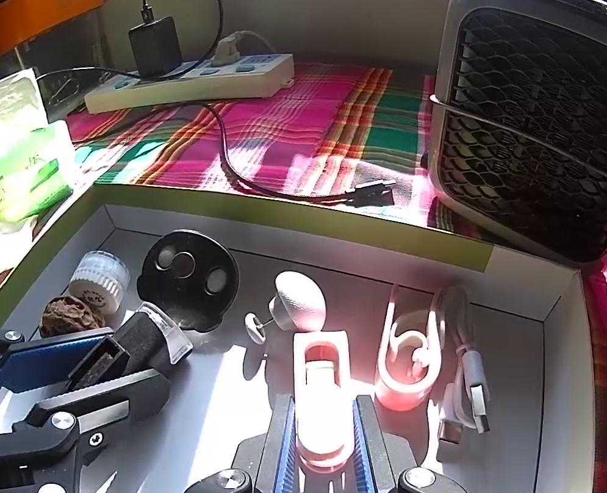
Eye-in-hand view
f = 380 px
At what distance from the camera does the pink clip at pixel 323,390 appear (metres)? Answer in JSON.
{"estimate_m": 0.107}
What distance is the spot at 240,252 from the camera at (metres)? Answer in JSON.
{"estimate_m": 0.181}
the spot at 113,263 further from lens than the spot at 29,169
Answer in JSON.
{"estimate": false}
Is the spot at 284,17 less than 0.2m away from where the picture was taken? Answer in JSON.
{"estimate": false}
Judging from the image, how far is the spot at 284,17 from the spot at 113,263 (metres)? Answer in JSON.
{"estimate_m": 0.434}
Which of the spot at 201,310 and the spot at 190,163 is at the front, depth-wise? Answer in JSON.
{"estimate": "spot at 201,310"}
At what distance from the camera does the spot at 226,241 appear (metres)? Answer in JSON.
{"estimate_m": 0.181}
